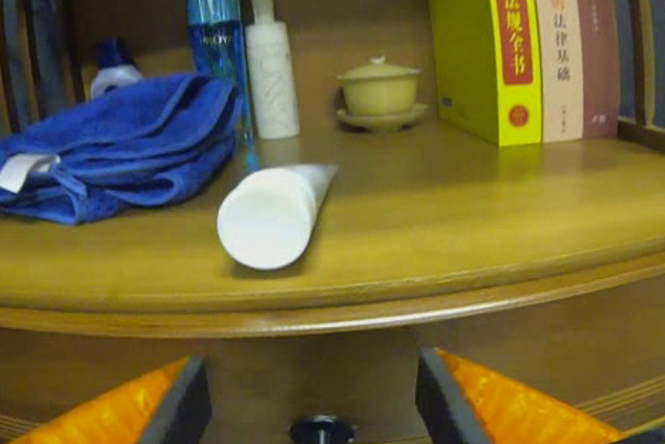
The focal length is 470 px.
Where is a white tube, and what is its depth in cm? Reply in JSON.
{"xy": [272, 205], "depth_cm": 17.4}
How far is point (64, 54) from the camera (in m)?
0.451
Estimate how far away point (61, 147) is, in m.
0.272
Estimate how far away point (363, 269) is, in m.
0.179
